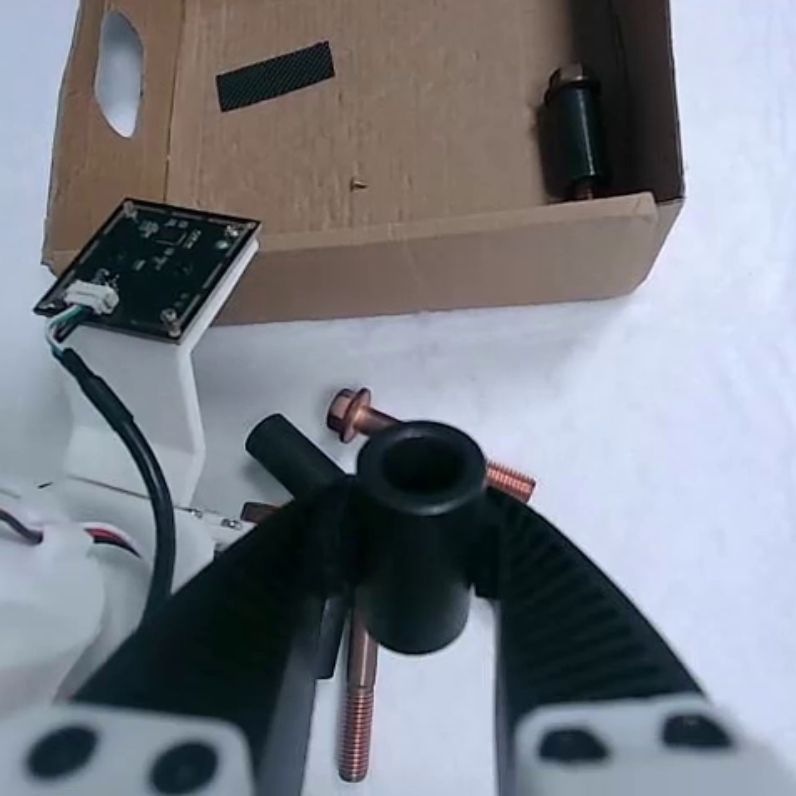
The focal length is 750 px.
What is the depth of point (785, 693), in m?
0.23
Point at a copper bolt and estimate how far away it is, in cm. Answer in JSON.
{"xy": [351, 416], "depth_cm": 25.7}
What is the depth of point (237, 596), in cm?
10.3
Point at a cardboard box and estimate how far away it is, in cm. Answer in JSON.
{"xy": [424, 115], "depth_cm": 29.8}
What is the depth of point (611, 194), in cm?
27.0
